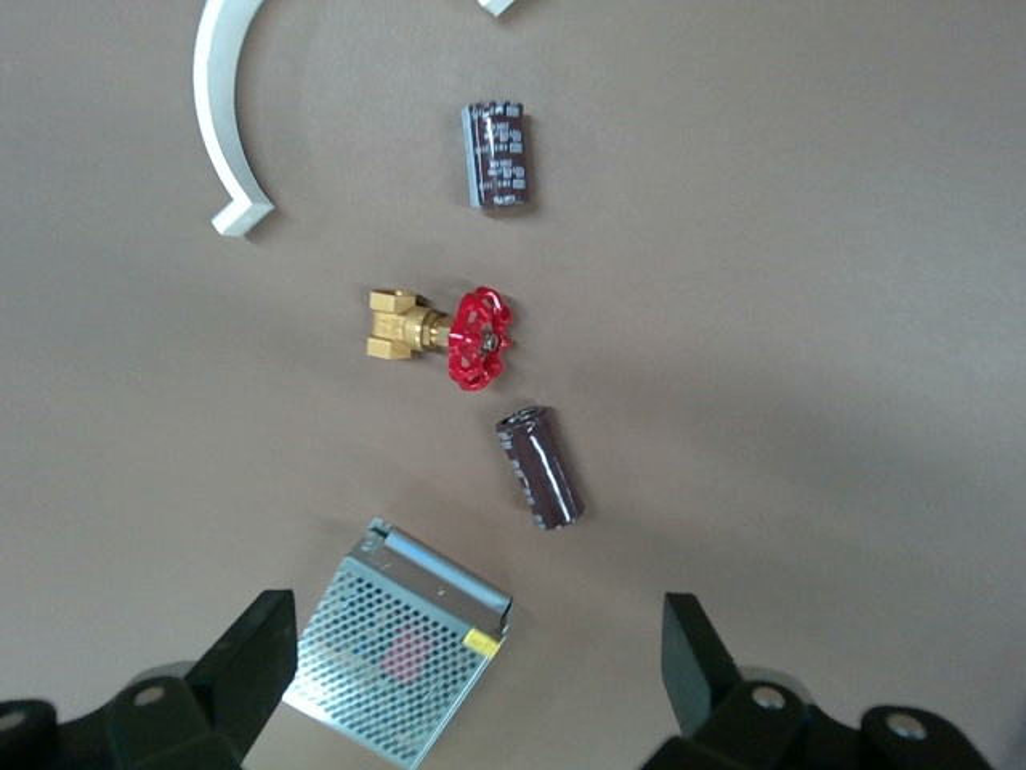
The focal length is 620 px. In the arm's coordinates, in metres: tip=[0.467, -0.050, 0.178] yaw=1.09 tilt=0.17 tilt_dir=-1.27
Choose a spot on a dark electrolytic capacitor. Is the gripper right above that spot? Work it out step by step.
Dark electrolytic capacitor: at (525, 432)
Where the gripper would land: (535, 446)
Gap right in the image ~ -0.005 m
Gap up in the image ~ 0.008 m
Image right, in the arm's axes = (cos(yaw), sin(yaw)) = (cos(1.09), sin(1.09)) = (0.462, 0.887)
Image up, in the arm's axes = (-sin(yaw), cos(yaw)) = (-0.887, 0.462)
Move = gap right * image right + gap up * image up = -0.005 * (0.462, 0.887) + 0.008 * (-0.887, 0.462) = (-0.009, -0.001) m
Target = tip + move = (0.467, -0.050) + (-0.009, -0.001) = (0.458, -0.051) m
Distance to move = sqrt((-0.009)**2 + (-0.001)**2) = 0.009 m
Lined up (within 0.02 m)? 0.009 < 0.02, so yes
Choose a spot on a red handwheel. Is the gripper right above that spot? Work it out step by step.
Red handwheel: at (478, 337)
Where the gripper would land: (535, 446)
Gap right in the image ~ -0.025 m
Gap up in the image ~ 0.059 m
Image right, in the arm's axes = (cos(yaw), sin(yaw)) = (cos(1.09), sin(1.09)) = (0.462, 0.887)
Image up, in the arm's axes = (-sin(yaw), cos(yaw)) = (-0.887, 0.462)
Move = gap right * image right + gap up * image up = -0.025 * (0.462, 0.887) + 0.059 * (-0.887, 0.462) = (-0.064, 0.005) m
Target = tip + move = (0.467, -0.050) + (-0.064, 0.005) = (0.403, -0.045) m
Distance to move = sqrt((-0.064)**2 + 0.005**2) = 0.064 m
Lined up (within 0.02 m)? 0.064 >= 0.02, so no
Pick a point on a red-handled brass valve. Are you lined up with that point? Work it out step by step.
Red-handled brass valve: at (407, 328)
Where the gripper would land: (535, 446)
Gap right in the image ~ -0.064 m
Gap up in the image ~ 0.062 m
Image right, in the arm's axes = (cos(yaw), sin(yaw)) = (cos(1.09), sin(1.09)) = (0.462, 0.887)
Image up, in the arm's axes = (-sin(yaw), cos(yaw)) = (-0.887, 0.462)
Move = gap right * image right + gap up * image up = -0.064 * (0.462, 0.887) + 0.062 * (-0.887, 0.462) = (-0.085, -0.028) m
Target = tip + move = (0.467, -0.050) + (-0.085, -0.028) = (0.382, -0.078) m
Distance to move = sqrt((-0.085)**2 + (-0.028)**2) = 0.089 m
Lined up (within 0.02 m)? 0.089 >= 0.02, so no
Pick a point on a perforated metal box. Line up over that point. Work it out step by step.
Perforated metal box: at (404, 632)
Where the gripper would land: (535, 446)
Gap right in the image ~ -0.075 m
Gap up in the image ~ -0.109 m
Image right, in the arm's axes = (cos(yaw), sin(yaw)) = (cos(1.09), sin(1.09)) = (0.462, 0.887)
Image up, in the arm's axes = (-sin(yaw), cos(yaw)) = (-0.887, 0.462)
Move = gap right * image right + gap up * image up = -0.075 * (0.462, 0.887) + (-0.109) * (-0.887, 0.462) = (0.062, -0.117) m
Target = tip + move = (0.467, -0.050) + (0.062, -0.117) = (0.529, -0.167) m
Distance to move = sqrt(0.062**2 + (-0.117)**2) = 0.132 m
Lined up already (within 0.02 m)? 0.132 >= 0.02, so no
